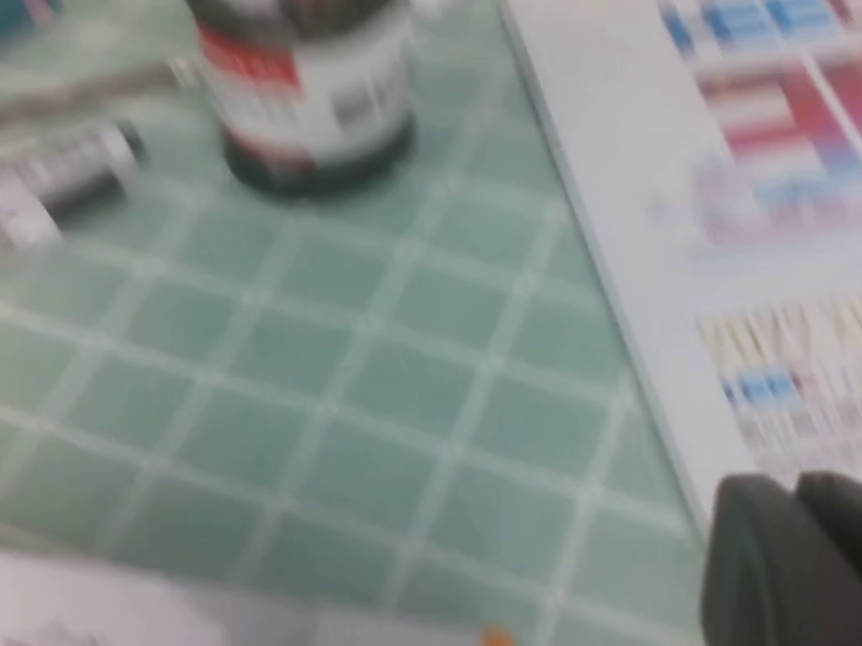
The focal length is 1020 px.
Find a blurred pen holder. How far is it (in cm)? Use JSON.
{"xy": [315, 88], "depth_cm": 36.8}
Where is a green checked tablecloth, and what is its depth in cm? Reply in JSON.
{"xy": [357, 401], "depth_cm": 35.9}
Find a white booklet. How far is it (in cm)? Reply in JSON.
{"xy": [796, 198], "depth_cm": 38.0}
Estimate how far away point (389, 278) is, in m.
0.390
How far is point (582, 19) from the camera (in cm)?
44.8
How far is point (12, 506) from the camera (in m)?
0.344
